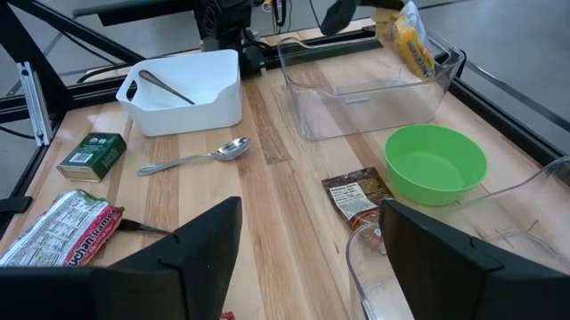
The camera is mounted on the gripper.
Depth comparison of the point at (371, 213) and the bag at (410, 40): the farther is the bag at (410, 40).
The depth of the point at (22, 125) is 57cm.
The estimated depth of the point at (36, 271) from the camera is 3cm.
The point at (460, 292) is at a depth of 6cm.
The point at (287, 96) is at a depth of 56cm.
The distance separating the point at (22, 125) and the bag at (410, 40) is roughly 72cm.
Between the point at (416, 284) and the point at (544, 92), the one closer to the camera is the point at (416, 284).
